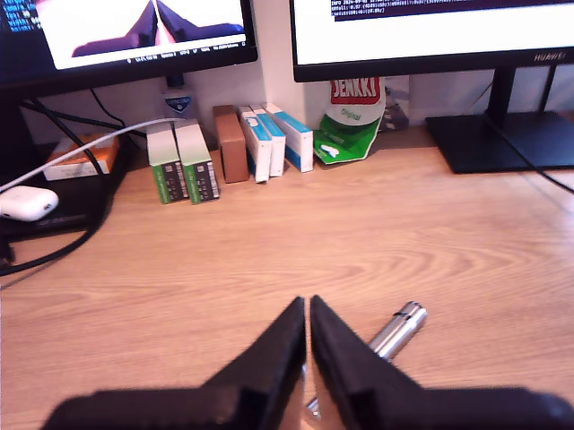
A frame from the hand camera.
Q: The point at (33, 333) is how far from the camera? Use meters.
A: 0.310 m
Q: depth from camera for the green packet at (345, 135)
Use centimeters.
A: 57.6 cm
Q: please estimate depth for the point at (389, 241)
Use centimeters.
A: 37.9 cm
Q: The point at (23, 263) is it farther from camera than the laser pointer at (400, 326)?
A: yes
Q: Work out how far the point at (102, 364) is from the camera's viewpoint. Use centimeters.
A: 28.1 cm
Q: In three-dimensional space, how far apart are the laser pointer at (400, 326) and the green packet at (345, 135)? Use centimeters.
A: 35.9 cm
